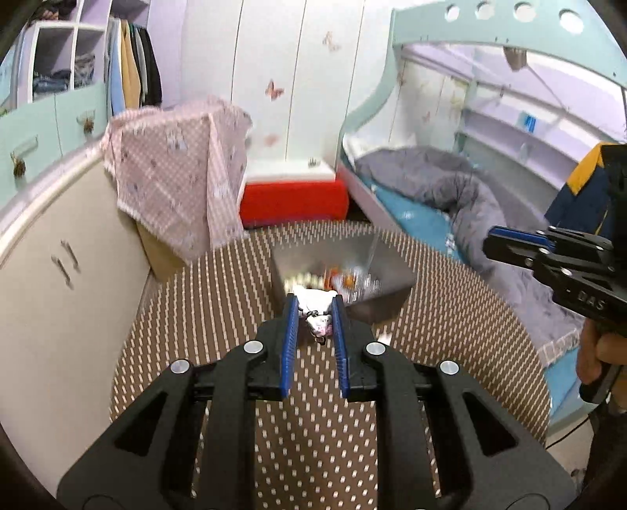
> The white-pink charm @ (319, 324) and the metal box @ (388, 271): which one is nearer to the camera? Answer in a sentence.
The white-pink charm is closer.
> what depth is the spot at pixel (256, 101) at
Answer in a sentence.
The camera is 1333 millimetres from the spot at pixel (256, 101).
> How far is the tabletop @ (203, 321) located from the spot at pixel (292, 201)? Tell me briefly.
approx 1255 millimetres
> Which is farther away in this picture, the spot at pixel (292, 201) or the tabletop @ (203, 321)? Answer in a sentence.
The spot at pixel (292, 201) lies farther out.
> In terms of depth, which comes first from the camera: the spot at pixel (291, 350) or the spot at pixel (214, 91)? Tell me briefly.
the spot at pixel (291, 350)
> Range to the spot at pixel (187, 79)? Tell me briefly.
About 1093 millimetres.
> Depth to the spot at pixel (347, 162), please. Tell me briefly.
1566 millimetres, roughly.
